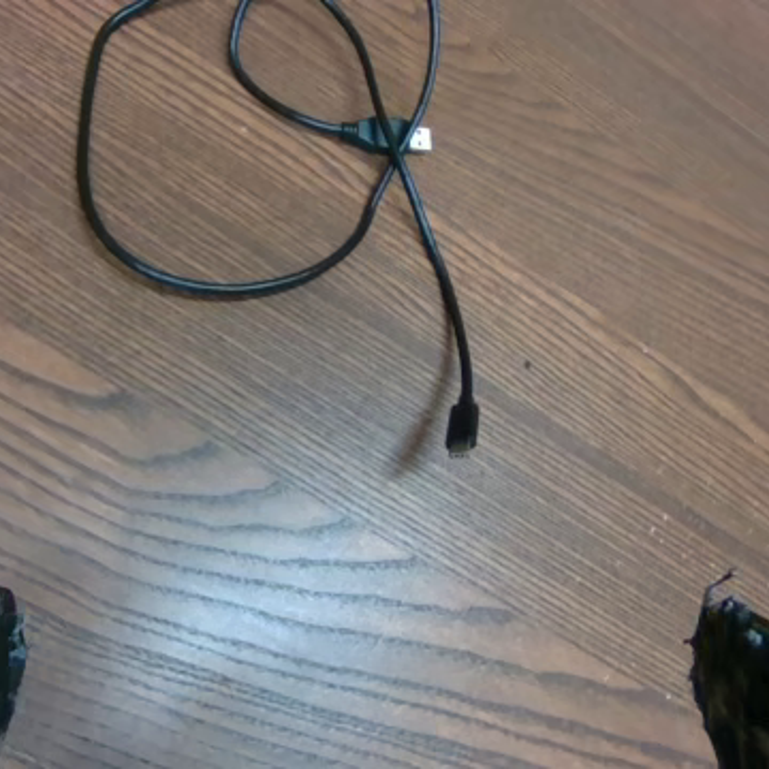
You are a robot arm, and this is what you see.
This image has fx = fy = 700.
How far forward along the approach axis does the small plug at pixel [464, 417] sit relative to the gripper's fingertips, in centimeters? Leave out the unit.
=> 17.4
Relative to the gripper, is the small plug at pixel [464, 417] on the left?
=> no
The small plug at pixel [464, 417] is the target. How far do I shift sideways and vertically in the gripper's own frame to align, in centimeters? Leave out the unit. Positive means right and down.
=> [3.9, 6.2]
